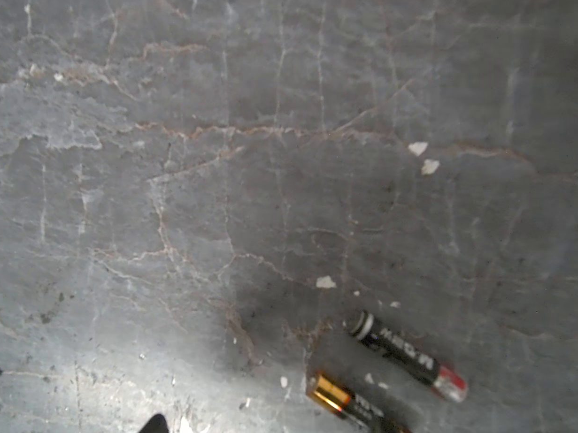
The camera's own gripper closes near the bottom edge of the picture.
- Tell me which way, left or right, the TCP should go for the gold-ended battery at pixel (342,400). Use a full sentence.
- In the photo, the gold-ended battery at pixel (342,400) is found to the right of the gripper.
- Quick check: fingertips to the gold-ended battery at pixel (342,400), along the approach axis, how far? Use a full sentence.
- For the fingertips to be even with the gold-ended battery at pixel (342,400), the arm must advance 1.9 cm.
